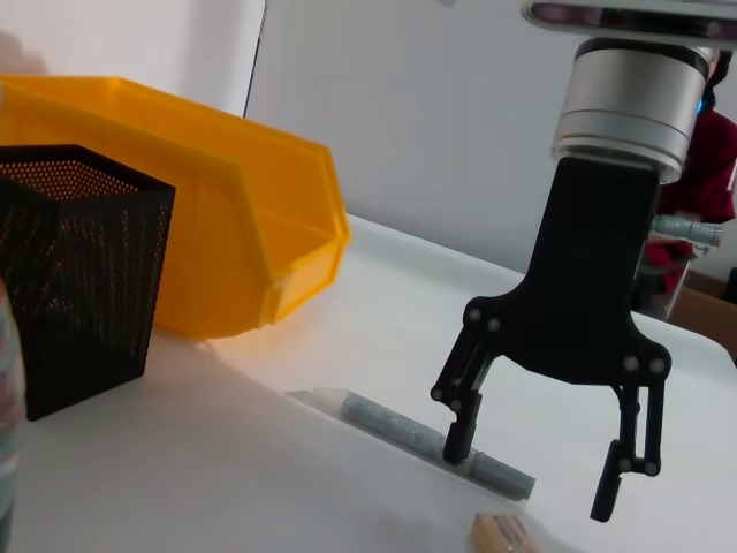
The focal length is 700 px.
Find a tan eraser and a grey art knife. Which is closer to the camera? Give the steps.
Tan eraser: pixel (506, 532), depth ≈ 31.9 cm
Grey art knife: pixel (403, 432), depth ≈ 38.9 cm
Depths: 31.9 < 38.9
Closer: tan eraser
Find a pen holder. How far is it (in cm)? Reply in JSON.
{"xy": [69, 277], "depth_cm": 31.1}
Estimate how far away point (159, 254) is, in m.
0.357
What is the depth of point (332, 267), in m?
0.513
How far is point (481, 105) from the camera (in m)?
0.782
